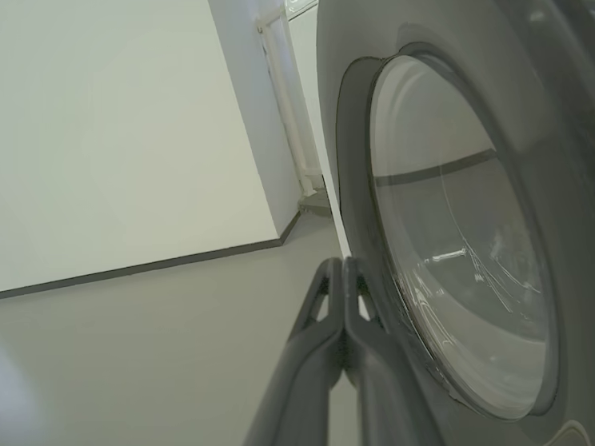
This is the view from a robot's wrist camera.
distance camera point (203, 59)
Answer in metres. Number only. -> 1.52
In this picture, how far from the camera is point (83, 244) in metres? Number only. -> 1.73
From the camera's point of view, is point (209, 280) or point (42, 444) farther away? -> point (209, 280)
